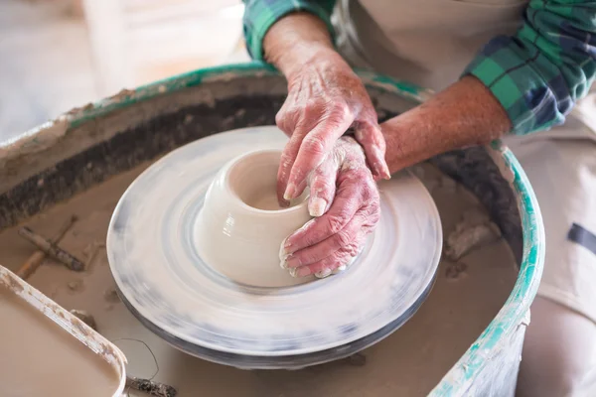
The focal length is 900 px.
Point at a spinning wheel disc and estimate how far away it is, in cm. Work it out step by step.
Pixel: (253, 309)
Endpoints: (107, 246), (429, 288)
Apparent size = √((429 - 107)² + (288 - 246)²) = 325 px
Real size ≈ 29.5 cm
Distance = focal length × real size / apparent size = 900 × 29.5 / 325 = 81.7 cm
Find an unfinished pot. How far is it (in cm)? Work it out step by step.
Pixel: (248, 221)
Endpoints: (248, 153), (249, 285)
Apparent size = √((249 - 248)² + (285 - 153)²) = 132 px
Real size ≈ 12.0 cm
Distance = focal length × real size / apparent size = 900 × 12.0 / 132 = 81.8 cm
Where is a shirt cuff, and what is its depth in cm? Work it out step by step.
Pixel: (521, 85)
Endpoints: (483, 49), (561, 123)
Apparent size = √((561 - 483)² + (123 - 49)²) = 108 px
Real size ≈ 10.8 cm
Distance = focal length × real size / apparent size = 900 × 10.8 / 108 = 90.0 cm
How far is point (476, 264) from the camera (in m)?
0.93
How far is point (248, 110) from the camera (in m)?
1.08
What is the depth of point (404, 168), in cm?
93.9
